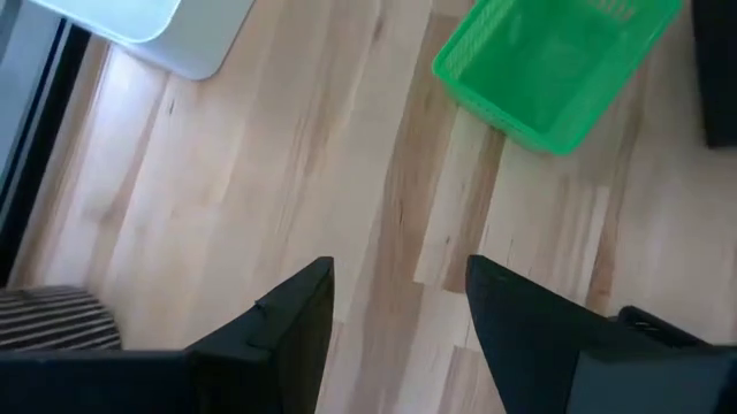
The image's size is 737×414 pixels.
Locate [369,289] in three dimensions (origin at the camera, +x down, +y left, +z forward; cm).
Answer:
(6.5, 0.2, 30.9)

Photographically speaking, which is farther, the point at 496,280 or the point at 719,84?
the point at 719,84

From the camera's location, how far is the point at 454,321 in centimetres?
29.8

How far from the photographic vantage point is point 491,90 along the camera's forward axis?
0.314 m

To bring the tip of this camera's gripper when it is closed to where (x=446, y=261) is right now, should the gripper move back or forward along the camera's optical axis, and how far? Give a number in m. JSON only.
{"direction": "forward", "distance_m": 0.194}

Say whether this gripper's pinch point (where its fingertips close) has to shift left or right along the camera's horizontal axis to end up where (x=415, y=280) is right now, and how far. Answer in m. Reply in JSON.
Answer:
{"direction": "right", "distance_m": 0.026}

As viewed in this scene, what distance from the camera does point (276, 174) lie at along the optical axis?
1.078 ft

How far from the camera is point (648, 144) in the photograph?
0.294 meters

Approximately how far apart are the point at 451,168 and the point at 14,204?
40.4cm

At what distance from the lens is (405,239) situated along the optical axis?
1.016ft

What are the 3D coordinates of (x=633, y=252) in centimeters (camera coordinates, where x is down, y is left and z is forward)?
(3.3, -20.5, 28.7)

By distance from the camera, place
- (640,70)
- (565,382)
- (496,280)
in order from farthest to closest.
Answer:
(640,70) → (496,280) → (565,382)

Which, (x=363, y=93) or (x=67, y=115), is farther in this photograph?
(x=67, y=115)

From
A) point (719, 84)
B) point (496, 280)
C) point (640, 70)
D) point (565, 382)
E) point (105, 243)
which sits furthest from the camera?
point (105, 243)

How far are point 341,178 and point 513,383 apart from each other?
0.838ft

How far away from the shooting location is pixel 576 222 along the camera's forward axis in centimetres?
29.5

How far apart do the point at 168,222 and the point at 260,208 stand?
0.088m

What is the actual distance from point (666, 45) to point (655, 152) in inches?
3.54

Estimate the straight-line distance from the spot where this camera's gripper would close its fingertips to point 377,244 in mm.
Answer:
203

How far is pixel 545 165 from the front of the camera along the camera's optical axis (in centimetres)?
30.2

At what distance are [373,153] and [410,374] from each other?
184 mm

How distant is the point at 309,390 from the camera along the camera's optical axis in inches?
3.07

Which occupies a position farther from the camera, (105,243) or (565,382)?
(105,243)

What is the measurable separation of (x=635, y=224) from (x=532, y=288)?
0.876 ft

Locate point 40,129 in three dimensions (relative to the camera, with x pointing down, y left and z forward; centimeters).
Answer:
(-7.7, 31.4, 35.0)

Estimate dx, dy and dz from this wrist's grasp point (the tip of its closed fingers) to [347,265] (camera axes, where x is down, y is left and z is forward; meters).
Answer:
(0.027, 0.030, 0.204)

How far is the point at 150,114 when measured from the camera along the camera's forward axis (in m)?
0.350
